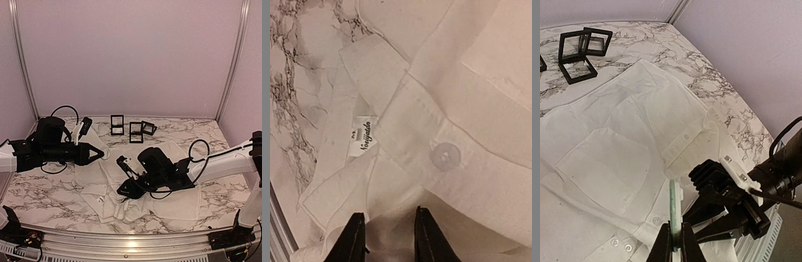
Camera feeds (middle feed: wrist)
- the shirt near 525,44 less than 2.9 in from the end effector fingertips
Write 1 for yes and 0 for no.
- 0
